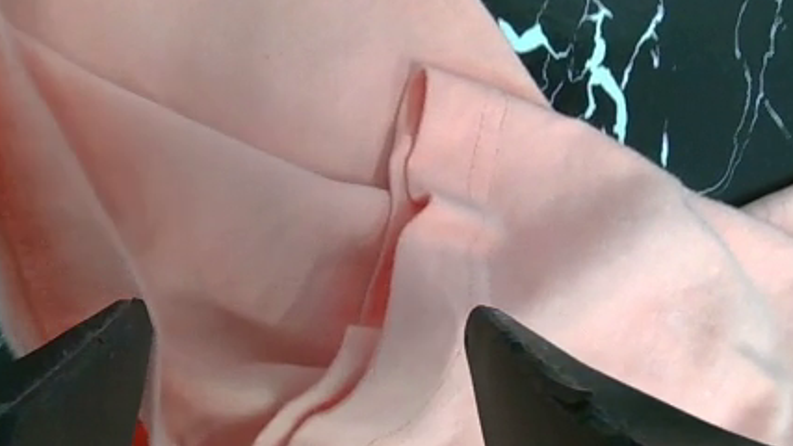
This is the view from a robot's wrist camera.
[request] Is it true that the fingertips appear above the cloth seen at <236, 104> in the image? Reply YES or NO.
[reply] NO
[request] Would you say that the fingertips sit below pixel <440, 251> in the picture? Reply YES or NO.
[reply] YES
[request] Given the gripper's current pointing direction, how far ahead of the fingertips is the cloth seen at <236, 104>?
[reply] 5.7 cm
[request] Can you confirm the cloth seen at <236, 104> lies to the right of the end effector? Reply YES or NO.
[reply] NO
